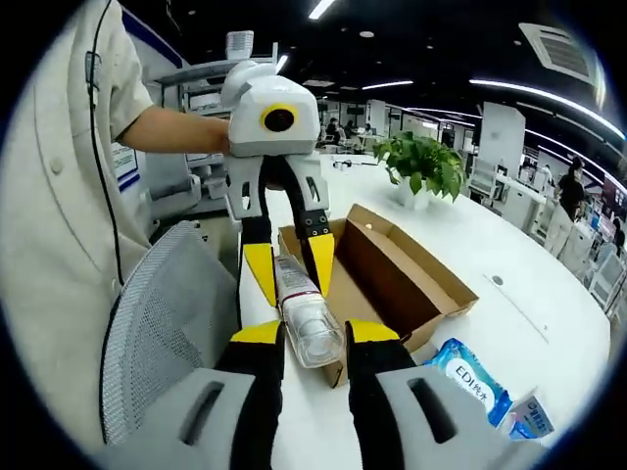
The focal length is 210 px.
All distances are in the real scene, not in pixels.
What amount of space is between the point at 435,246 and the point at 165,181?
6.996 feet

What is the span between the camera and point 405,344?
20.3 centimetres

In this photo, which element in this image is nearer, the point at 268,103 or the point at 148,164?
the point at 268,103

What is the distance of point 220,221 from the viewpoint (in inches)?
89.40

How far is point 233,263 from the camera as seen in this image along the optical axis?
163.5 cm

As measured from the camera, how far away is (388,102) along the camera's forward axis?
5.406 meters

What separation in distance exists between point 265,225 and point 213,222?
2402 mm

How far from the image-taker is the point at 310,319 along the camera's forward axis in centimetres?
10.6

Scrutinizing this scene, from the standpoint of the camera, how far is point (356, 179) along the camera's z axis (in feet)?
3.481

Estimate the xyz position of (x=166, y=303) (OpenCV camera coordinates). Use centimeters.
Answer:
(-19.1, 9.2, 20.3)

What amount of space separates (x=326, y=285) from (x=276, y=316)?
21.7 cm

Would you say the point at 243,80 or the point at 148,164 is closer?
the point at 243,80

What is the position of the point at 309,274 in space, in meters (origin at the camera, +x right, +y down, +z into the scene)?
(-0.004, 0.033, 0.157)

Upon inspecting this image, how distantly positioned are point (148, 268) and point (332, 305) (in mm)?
296

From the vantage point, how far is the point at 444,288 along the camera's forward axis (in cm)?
35.1

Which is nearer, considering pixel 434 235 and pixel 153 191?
pixel 434 235

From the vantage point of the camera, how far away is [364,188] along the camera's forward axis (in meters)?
0.927

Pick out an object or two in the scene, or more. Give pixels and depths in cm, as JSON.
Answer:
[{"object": "table", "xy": [490, 246], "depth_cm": 50.9}, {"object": "potted plant", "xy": [423, 165], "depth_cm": 61.1}, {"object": "shoe box", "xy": [392, 273], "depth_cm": 31.7}]
